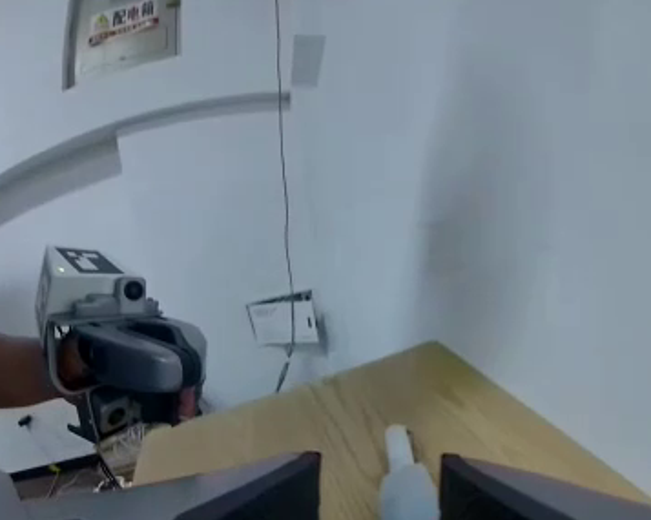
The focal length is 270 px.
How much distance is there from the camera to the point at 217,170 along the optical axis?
1.037 metres

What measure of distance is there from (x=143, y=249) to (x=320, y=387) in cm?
95.5

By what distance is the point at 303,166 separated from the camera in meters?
1.089

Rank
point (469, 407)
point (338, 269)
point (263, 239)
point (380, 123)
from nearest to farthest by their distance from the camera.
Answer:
point (469, 407) < point (380, 123) < point (338, 269) < point (263, 239)

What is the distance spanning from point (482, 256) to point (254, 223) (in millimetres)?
881

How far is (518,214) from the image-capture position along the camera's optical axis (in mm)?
313

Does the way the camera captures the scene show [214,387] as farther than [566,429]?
Yes

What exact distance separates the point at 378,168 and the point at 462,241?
309mm

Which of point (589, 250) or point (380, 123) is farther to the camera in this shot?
point (380, 123)

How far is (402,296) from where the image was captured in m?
0.632

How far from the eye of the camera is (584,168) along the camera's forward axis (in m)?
0.215

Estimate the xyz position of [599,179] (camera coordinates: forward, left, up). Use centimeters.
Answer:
(20.1, -26.9, 10.0)

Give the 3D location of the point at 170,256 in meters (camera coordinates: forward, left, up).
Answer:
(1.060, 0.603, 0.031)

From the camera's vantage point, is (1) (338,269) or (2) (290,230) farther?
(2) (290,230)

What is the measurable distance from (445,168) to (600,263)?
0.296 m

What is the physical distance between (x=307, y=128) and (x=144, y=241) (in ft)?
2.434

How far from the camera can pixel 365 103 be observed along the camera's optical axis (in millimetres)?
669

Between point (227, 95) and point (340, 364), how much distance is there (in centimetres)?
112.1

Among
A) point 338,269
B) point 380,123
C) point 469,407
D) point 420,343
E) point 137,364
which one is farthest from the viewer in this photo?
point 338,269

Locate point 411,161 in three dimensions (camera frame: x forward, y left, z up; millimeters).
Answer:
(536, -164, 202)

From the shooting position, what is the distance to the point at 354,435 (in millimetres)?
332

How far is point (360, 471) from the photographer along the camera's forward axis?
0.887 feet

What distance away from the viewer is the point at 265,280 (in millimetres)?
1139
